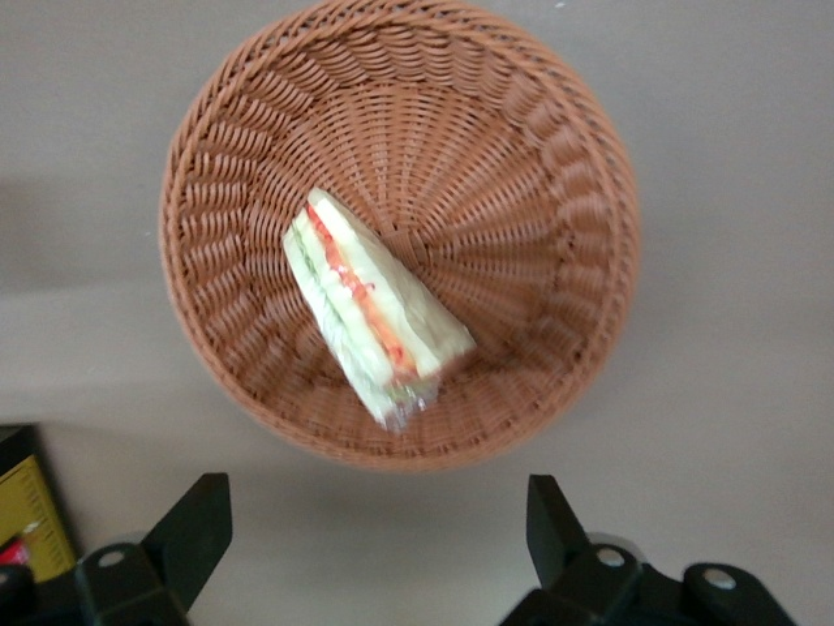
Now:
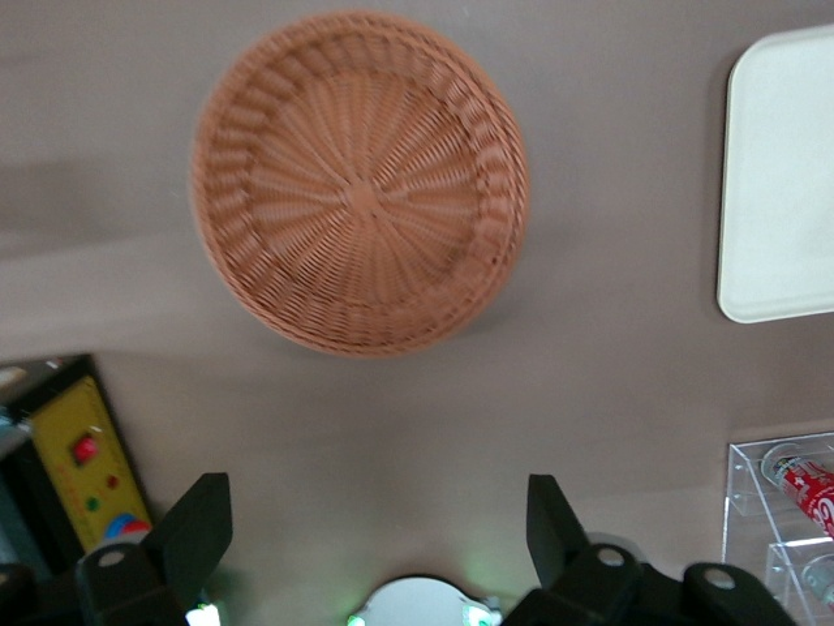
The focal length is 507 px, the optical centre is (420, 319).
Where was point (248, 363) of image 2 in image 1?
[233, 451]
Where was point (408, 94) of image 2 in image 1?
[470, 117]
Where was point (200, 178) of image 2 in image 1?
[170, 217]
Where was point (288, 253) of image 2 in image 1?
[291, 320]
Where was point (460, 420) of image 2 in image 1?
[504, 541]
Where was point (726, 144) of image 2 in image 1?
out of view
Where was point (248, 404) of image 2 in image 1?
hidden
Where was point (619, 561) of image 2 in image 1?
on the gripper
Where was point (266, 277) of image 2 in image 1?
[259, 350]
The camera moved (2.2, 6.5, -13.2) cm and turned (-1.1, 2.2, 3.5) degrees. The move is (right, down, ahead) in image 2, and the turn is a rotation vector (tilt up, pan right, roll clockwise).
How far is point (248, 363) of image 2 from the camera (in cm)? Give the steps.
In image 1: (233, 451)
Lens distortion: small
With the camera's turn undone = (233, 451) rotated by (1.1, -2.2, -3.5) degrees = (220, 454)
Parallax in y = 454 - 363 = 91 px
Pixels from centre = 454 - 319 = 135 px
Depth = (focal length * move down - pixels from centre * move ahead) / parallax = (507 * 6.5 - 135 * (-13.2)) / 91 = (3295.5 - (-1782)) / 91 = 5077.5 / 91 = 55.8 cm
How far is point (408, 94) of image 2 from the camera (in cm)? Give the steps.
In image 1: (470, 117)
Lens distortion: small
With the camera's turn undone = (470, 117) rotated by (1.1, -2.2, -3.5) degrees = (438, 104)
Parallax in x = 438 - 408 = 30 px
Pixels from centre = 438 - 420 = 18 px
Depth = (focal length * move right - pixels from centre * move ahead) / parallax = (507 * 2.2 - 18 * (-13.2)) / 30 = (1115.4 - (-237.6)) / 30 = 1353 / 30 = 45.1 cm
